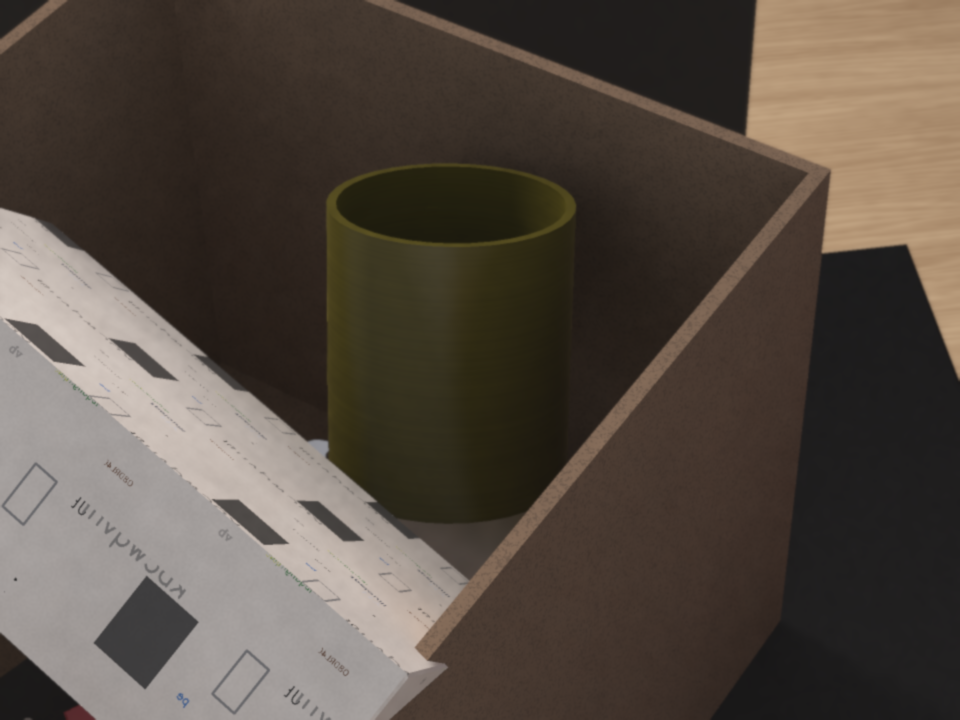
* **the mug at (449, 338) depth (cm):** 74.3
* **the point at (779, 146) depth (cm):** 246.5
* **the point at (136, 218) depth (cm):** 90.1
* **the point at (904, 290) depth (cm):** 102.6
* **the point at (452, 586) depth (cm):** 72.7
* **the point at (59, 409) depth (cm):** 61.4
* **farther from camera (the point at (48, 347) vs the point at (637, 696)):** point at (637, 696)
